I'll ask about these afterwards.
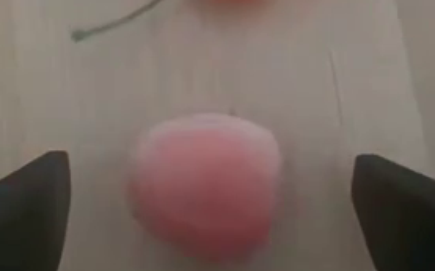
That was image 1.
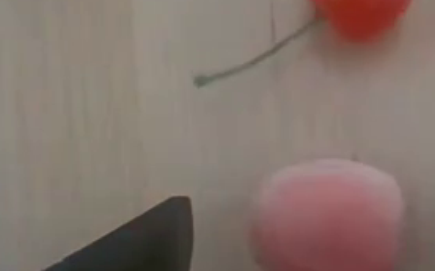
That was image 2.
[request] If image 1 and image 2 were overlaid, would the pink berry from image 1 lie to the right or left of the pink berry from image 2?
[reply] Left
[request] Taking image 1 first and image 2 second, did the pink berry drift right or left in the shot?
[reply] Right
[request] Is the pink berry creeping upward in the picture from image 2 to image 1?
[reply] Yes
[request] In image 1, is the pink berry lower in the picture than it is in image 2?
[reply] No
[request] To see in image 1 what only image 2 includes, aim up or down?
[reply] Up
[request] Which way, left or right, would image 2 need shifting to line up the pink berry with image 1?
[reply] Left
